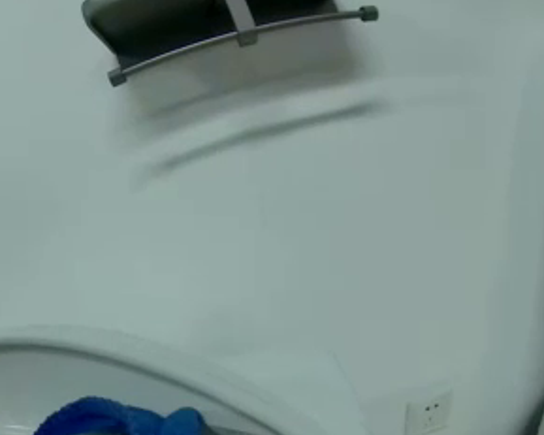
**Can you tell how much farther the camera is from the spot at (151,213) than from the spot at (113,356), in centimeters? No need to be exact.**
25cm

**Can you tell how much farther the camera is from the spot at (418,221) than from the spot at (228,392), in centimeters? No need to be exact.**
30cm

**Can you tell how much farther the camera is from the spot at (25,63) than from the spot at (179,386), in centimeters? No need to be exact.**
21cm

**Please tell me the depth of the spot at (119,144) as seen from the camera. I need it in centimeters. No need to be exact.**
33cm

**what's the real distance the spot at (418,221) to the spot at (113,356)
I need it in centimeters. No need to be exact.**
40cm

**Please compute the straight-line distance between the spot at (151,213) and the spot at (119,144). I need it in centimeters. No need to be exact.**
10cm

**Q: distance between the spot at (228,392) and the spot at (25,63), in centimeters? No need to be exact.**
49cm

